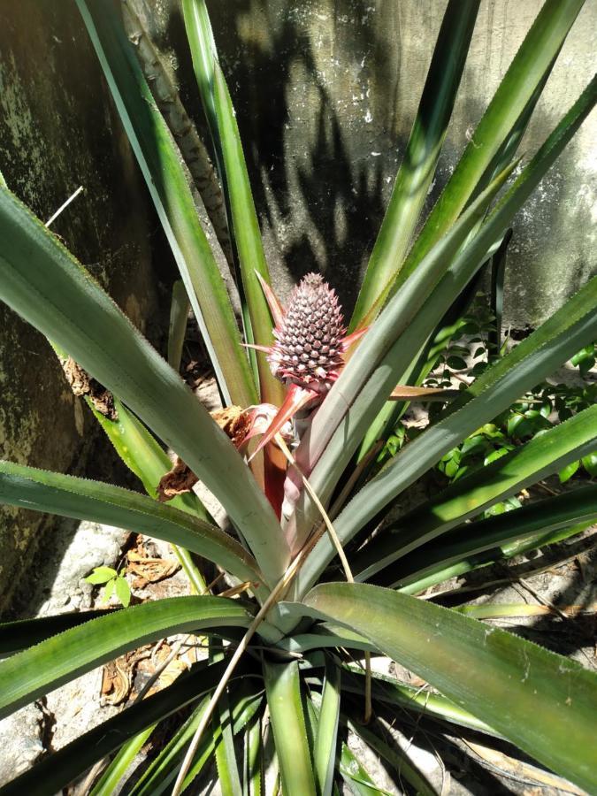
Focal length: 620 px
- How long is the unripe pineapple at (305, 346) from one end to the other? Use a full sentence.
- Tip to tip, the unripe pineapple at (305, 346) measures about 15.0 cm.
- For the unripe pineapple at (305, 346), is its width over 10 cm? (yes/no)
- No
